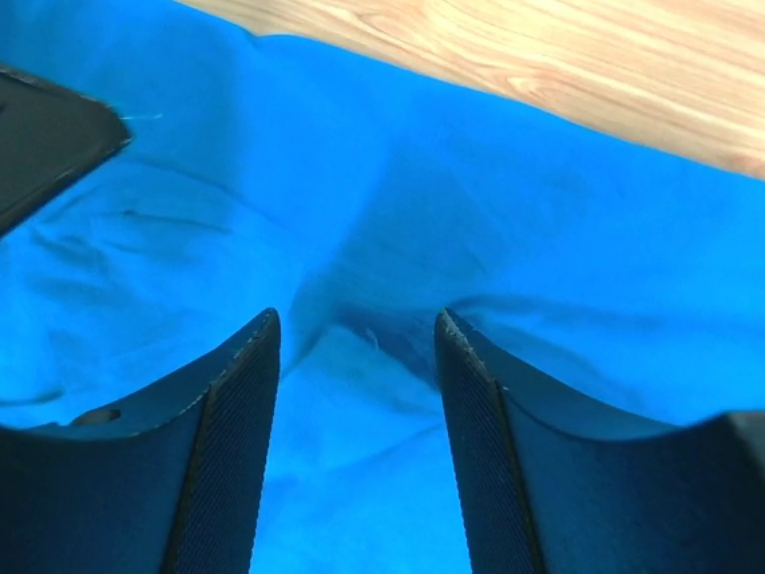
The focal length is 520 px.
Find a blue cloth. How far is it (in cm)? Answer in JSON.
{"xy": [345, 192], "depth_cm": 17.3}
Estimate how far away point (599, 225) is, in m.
0.163
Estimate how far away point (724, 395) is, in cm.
16.4
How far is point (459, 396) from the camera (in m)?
0.122
